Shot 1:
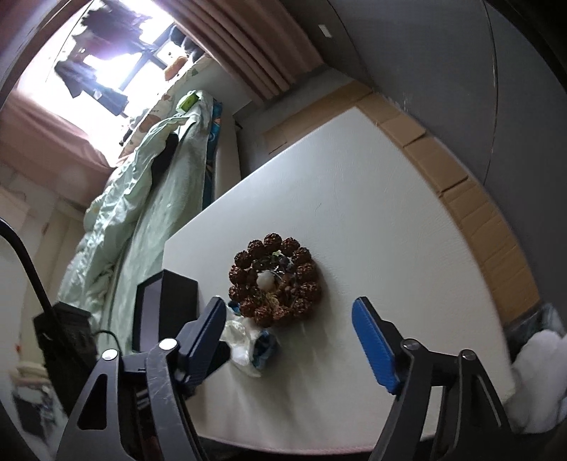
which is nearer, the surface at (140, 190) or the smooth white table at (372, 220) smooth white table at (372, 220)
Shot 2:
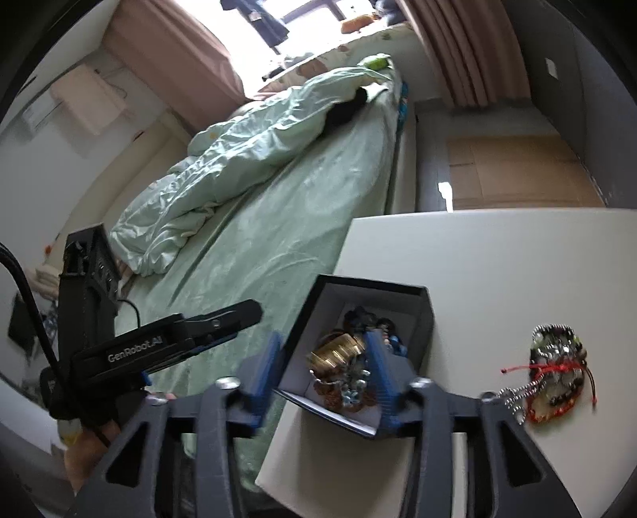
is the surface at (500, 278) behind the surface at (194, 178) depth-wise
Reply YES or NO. NO
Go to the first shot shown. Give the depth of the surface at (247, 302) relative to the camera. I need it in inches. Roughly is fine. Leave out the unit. 7
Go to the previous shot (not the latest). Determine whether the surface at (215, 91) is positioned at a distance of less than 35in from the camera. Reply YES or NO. NO
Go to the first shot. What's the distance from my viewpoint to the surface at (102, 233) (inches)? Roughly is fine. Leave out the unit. 26
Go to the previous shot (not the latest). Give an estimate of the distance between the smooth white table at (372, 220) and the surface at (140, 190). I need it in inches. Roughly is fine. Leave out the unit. 30
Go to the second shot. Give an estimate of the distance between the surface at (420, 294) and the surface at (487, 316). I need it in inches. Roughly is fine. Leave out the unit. 3
